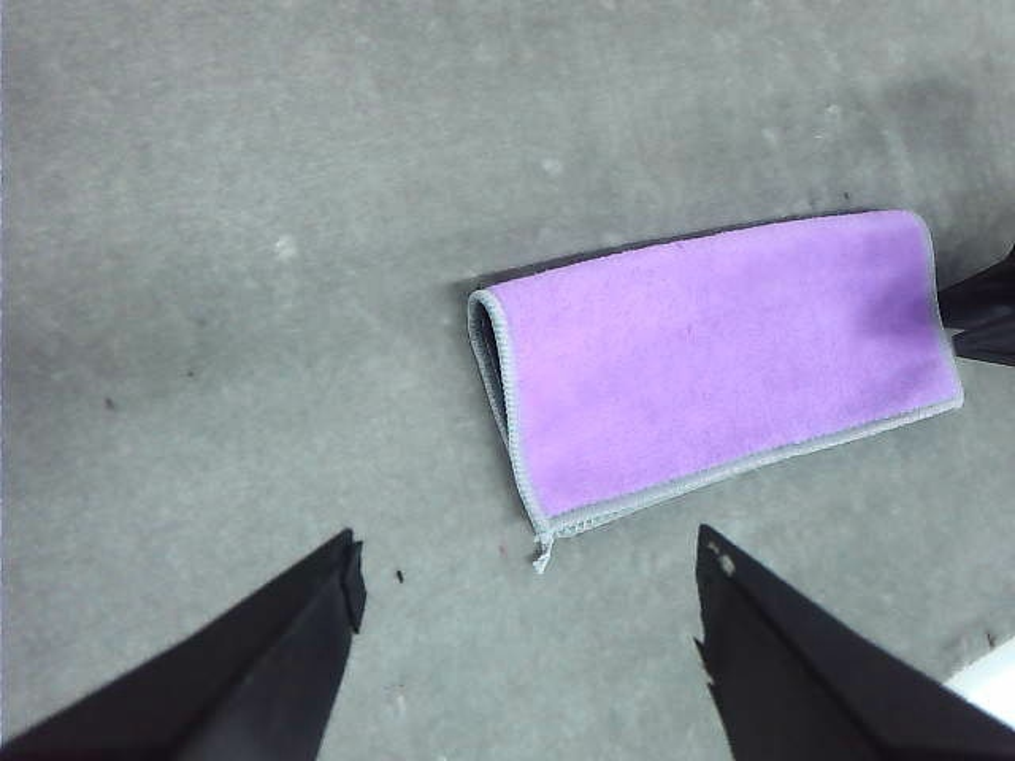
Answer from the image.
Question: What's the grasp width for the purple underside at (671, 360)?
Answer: About 10.5cm across.

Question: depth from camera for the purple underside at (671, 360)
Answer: About 33.2cm.

